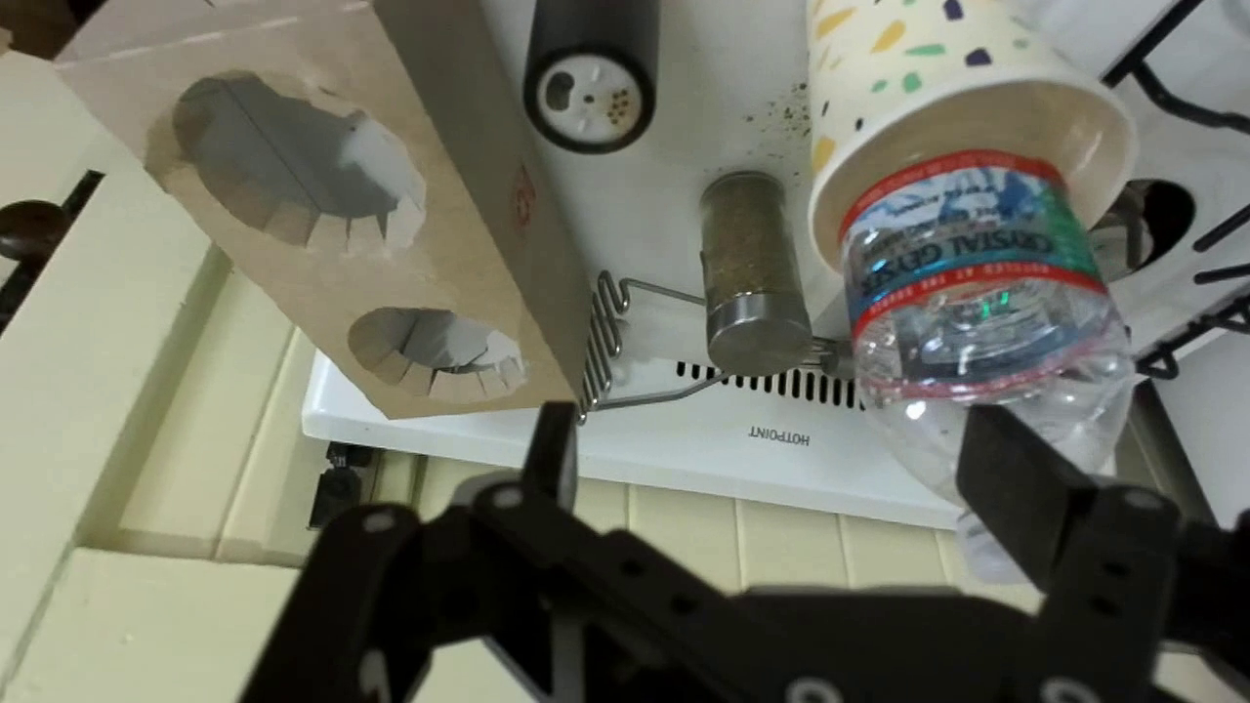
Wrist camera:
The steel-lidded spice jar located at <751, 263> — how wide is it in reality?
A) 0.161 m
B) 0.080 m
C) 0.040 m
C
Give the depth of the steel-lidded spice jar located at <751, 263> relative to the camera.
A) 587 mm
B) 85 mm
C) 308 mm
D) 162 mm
C
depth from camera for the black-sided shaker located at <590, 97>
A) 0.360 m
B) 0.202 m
B
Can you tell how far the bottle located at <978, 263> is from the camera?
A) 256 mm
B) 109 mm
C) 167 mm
C
